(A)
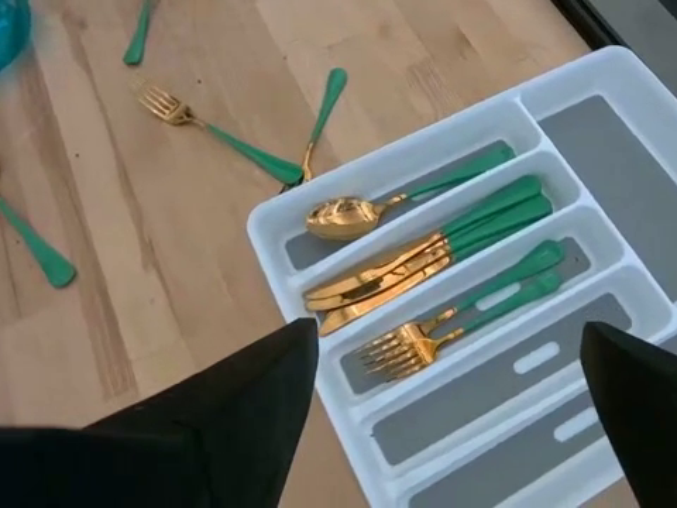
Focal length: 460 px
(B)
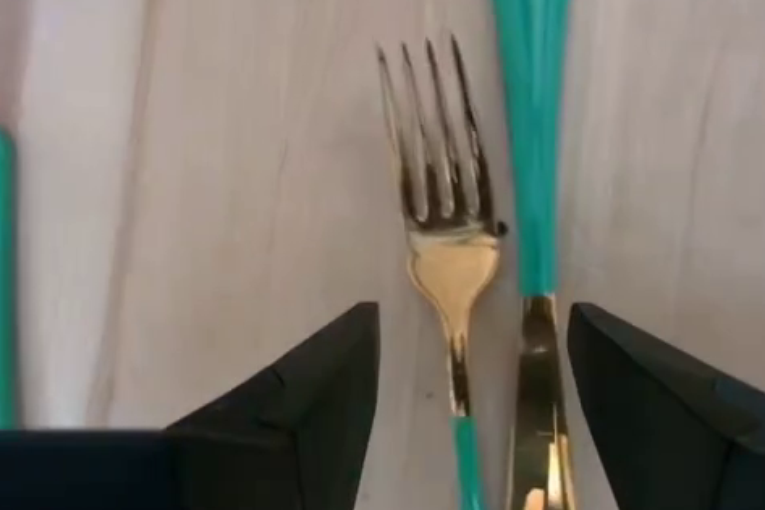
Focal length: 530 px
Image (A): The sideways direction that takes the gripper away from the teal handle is right.
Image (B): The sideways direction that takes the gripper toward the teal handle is right.
